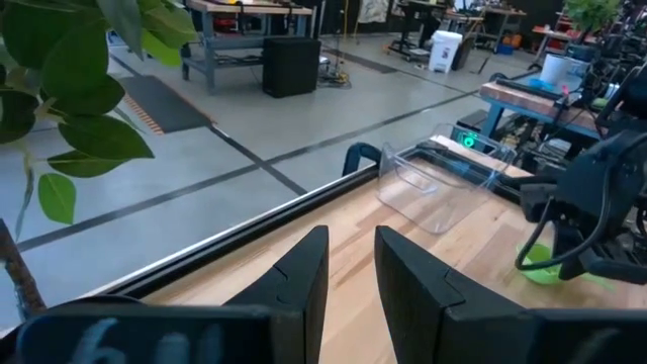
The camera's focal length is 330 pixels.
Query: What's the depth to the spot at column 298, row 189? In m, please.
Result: Maybe 2.158 m.
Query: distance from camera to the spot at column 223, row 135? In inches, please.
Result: Roughly 104.9 in from the viewpoint.
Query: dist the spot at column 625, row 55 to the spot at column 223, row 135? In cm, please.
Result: Just about 250.8 cm.
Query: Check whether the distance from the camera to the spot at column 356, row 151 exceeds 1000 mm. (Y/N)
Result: N.
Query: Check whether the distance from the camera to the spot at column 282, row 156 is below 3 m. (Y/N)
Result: Y.
